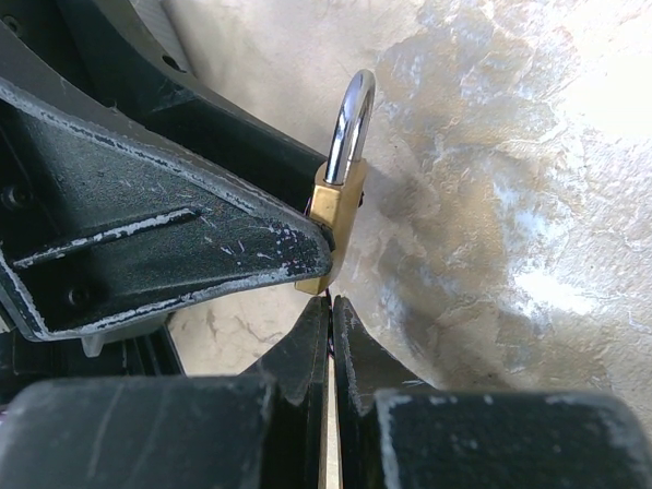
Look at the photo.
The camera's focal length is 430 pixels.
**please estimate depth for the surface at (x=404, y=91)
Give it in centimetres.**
16.0

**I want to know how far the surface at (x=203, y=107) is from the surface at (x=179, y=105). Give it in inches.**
0.3

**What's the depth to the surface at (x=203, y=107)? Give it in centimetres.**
14.1

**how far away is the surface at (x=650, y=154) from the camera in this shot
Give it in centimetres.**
9.6

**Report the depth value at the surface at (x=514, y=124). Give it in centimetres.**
12.4

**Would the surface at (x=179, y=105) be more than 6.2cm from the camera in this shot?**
yes

